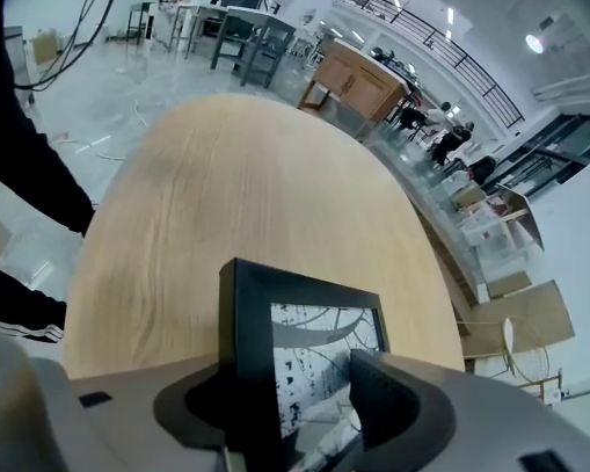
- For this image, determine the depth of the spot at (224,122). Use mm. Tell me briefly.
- The spot at (224,122) appears at a camera distance of 231 millimetres.
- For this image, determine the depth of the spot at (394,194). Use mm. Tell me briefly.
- The spot at (394,194) appears at a camera distance of 364 millimetres.
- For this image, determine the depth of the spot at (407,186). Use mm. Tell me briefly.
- The spot at (407,186) appears at a camera distance of 1390 millimetres.
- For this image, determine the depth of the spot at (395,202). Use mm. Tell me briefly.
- The spot at (395,202) appears at a camera distance of 343 millimetres.
